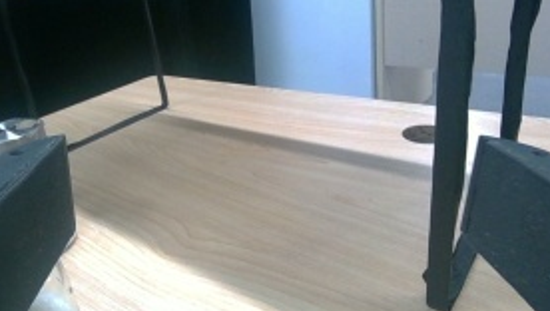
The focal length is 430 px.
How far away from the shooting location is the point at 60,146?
9.0 cm

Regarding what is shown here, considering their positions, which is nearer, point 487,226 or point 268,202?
point 487,226

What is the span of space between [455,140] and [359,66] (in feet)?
5.587

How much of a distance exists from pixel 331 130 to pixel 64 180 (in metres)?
0.565

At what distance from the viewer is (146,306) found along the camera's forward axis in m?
0.338

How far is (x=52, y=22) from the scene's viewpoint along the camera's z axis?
1051mm

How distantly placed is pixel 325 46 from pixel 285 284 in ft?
5.629

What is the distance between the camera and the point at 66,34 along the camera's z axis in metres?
1.086

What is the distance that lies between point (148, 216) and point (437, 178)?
29.7 cm

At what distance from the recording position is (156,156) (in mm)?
603

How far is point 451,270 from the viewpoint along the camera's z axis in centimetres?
30.8

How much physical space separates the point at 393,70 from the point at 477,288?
68.04 inches

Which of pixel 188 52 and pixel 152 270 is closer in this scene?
pixel 152 270

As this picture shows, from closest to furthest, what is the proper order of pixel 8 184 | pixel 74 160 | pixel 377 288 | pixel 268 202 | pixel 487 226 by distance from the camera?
pixel 8 184 < pixel 487 226 < pixel 377 288 < pixel 268 202 < pixel 74 160

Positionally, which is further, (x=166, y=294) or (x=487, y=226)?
(x=166, y=294)

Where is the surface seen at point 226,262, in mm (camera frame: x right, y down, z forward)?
(-44, 92, 382)

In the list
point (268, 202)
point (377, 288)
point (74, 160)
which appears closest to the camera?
point (377, 288)

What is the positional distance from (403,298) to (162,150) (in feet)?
1.315

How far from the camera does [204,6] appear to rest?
1.656 m

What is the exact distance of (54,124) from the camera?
2.542ft

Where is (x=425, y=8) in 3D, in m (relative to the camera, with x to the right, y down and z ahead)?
(0.559, -0.551, 1.652)

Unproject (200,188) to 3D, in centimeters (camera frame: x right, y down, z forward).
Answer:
(-8.9, 3.8, 50.9)

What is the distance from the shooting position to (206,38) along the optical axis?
170.3cm
